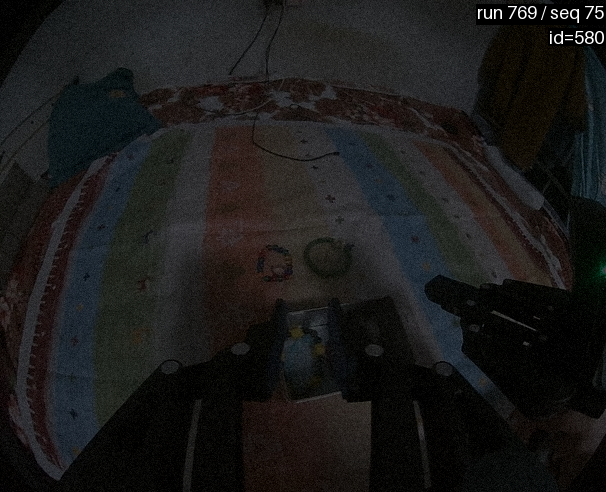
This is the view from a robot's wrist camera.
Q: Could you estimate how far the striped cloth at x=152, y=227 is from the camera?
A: 329 mm.
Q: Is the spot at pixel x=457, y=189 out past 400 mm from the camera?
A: Yes.
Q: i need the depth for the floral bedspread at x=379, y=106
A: 798 mm.
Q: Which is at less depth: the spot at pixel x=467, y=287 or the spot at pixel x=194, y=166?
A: The spot at pixel x=467, y=287.
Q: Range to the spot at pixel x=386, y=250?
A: 382 mm.
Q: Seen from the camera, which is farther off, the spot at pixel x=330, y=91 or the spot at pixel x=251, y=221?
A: The spot at pixel x=330, y=91.
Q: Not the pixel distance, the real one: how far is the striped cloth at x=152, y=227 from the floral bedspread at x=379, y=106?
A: 917 mm.
